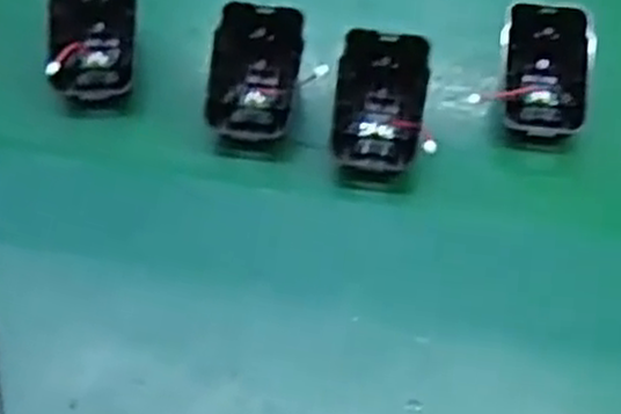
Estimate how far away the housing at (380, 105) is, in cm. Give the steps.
Opposite edges: (388, 33), (371, 182)
True size ≈ 7.3 cm
Size in pixels = sqrt((388 - 371)^2 + (182 - 33)^2) = 150 px
Focal length ≈ 870 px
Depth = focal length * true size / size in pixels = 870 * 7.3 / 150 = 42.3 cm
